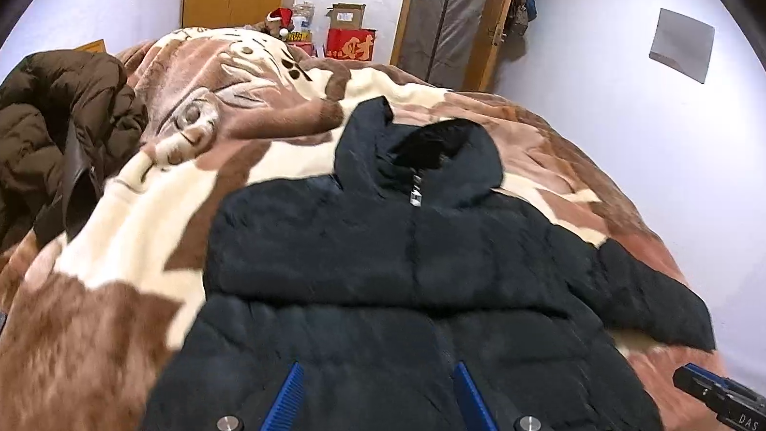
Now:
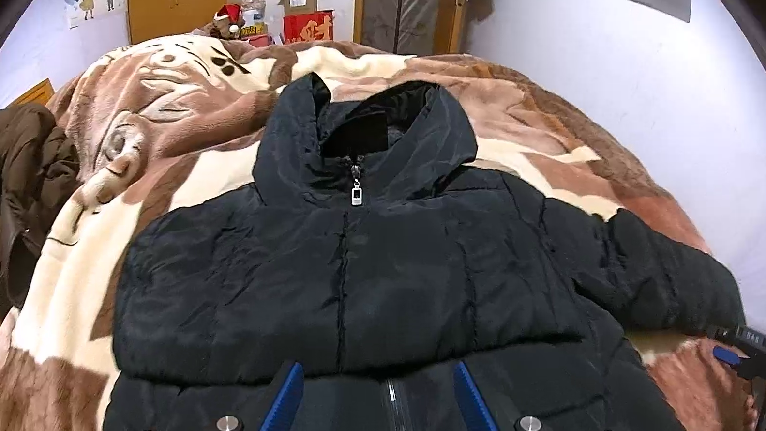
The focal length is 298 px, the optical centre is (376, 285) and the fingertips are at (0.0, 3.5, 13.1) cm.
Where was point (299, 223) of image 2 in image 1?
[380, 209]
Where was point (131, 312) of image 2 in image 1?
[236, 248]
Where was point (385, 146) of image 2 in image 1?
[437, 166]
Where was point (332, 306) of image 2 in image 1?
[407, 266]
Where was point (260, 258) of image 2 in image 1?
[351, 227]
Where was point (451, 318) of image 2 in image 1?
[485, 286]
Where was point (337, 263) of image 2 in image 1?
[410, 240]
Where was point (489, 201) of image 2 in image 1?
[511, 219]
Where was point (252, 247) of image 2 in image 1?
[344, 218]
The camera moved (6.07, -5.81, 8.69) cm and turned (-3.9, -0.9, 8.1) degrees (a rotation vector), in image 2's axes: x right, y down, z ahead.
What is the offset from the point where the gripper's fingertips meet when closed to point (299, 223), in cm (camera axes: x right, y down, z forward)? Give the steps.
Same point in image 1: (380, 209)
Lens distortion: small
With the camera's turn undone = (380, 209) rotated by (3.9, 0.9, -8.1) degrees = (372, 187)
Parallax in x = 372 - 299 = 73 px
Pixels from centre = 372 - 376 = -4 px
Depth = (focal length * move right - pixels from centre * move ahead) / parallax = (298 * 6.07 - (-4) * 8.69) / 73 = (1808.86 - (-34.76)) / 73 = 1843.62 / 73 = 25.3 cm
Right of the camera ~ -6.8 cm
Down from the camera ~ -5.4 cm
Offset = (right, down, depth) - fingertips = (-6.8, -5.4, 25.3) - (0.0, 3.5, 13.1) = (-6.8, -8.9, 12.2) cm
Is that point where the fingertips would close? no
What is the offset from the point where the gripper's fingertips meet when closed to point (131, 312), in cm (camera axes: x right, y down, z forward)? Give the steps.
Same point in image 1: (236, 248)
Lens distortion: too large to triangulate
Estimated depth ~ 18.4 cm
Right of the camera ~ -20.3 cm
Down from the camera ~ 2.2 cm
Offset = (right, down, depth) - fingertips = (-20.3, 2.2, 18.4) - (0.0, 3.5, 13.1) = (-20.3, -1.3, 5.3) cm
Is that point where the fingertips would close? no
